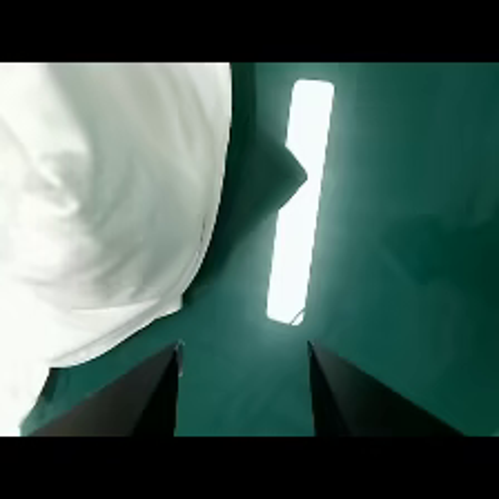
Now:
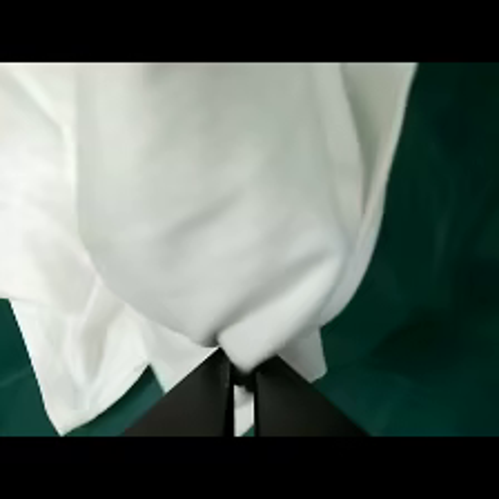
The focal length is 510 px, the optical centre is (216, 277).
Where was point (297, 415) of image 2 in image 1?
on the gripper
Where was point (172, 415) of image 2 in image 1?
on the gripper
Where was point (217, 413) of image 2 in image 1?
on the gripper
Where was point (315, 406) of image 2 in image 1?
on the gripper
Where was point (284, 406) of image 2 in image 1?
on the gripper
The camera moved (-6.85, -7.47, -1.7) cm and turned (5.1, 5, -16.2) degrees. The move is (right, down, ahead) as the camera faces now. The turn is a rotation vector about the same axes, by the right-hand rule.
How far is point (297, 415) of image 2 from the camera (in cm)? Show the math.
Match in image 1: it moves with the camera, so can't triangulate
Depth ≈ 11.6 cm
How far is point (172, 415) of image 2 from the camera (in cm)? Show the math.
Match in image 1: it moves with the camera, so can't triangulate
Depth ≈ 11.1 cm
